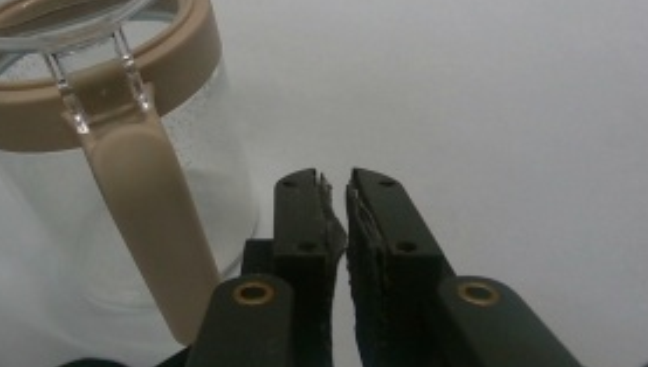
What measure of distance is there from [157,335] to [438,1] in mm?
270

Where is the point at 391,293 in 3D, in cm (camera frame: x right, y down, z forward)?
(1.0, 1.7, 7.8)

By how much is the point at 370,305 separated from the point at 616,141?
0.619 feet

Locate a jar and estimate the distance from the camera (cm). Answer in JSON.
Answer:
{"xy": [106, 148], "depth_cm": 10.4}

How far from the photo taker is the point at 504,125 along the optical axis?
9.41 inches

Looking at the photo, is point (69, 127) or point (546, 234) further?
point (546, 234)

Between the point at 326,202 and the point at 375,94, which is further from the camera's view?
the point at 375,94

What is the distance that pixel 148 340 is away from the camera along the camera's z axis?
0.17 metres

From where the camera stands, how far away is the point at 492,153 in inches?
8.92

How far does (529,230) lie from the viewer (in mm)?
195

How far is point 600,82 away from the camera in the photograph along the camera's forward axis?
0.841ft

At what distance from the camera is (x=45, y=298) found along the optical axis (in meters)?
0.19

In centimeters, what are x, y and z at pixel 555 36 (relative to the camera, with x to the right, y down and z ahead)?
(12.9, -8.3, 29.2)

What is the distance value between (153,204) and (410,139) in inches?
5.94

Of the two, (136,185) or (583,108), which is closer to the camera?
(136,185)

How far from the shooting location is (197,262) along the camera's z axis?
4.85 inches

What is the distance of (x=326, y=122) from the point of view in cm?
25.2

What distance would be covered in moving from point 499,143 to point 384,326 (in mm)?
170
